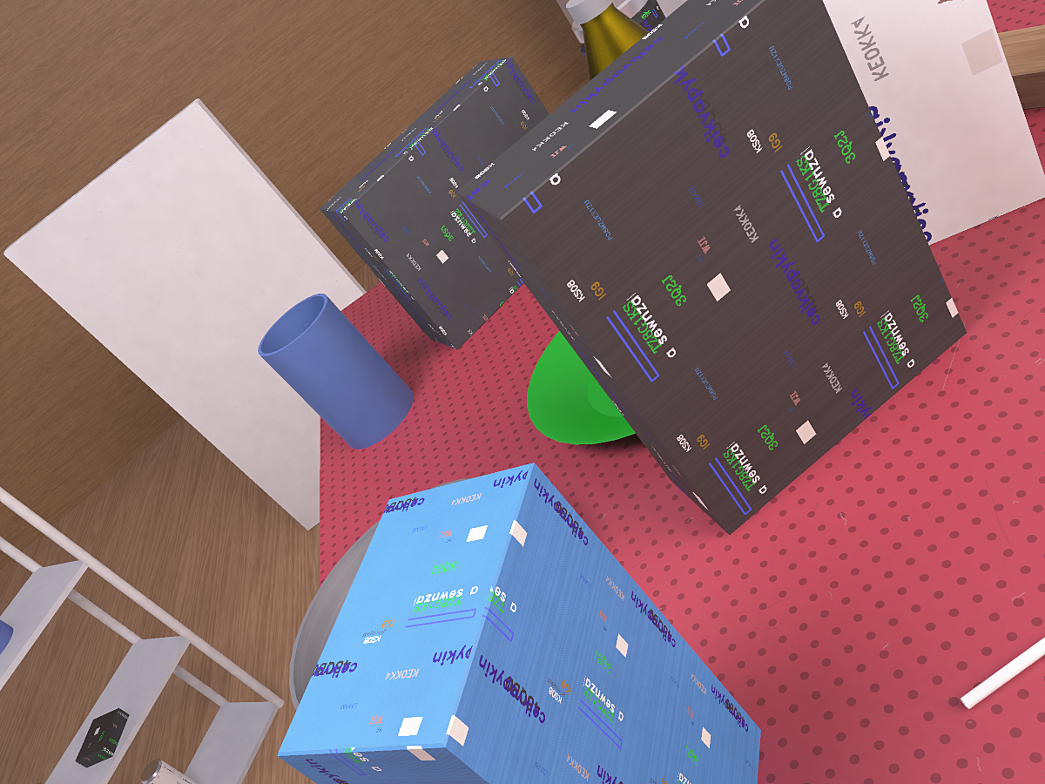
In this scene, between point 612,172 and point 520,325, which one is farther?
point 520,325

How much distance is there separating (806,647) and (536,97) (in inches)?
20.50

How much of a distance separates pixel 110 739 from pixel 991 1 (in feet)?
5.929

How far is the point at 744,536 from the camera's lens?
0.455 m

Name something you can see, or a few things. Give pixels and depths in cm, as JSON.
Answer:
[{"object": "mug", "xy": [337, 371], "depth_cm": 70.8}]

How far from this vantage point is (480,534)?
0.919ft

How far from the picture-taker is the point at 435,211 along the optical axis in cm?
74.0

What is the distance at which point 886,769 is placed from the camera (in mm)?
339

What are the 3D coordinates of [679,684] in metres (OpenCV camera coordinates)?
(0.056, 0.105, 0.332)

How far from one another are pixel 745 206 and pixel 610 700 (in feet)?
0.702

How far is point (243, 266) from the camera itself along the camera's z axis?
2.113 meters

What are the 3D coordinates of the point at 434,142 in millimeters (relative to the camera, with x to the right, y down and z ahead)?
(-69, -196, 726)

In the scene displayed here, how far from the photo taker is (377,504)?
2.216 feet

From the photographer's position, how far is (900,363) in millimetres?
458

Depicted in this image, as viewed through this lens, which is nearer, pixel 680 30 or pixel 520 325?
pixel 680 30

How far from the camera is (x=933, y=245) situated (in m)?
0.528

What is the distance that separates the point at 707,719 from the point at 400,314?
2.050 feet

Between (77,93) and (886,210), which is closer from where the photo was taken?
(886,210)
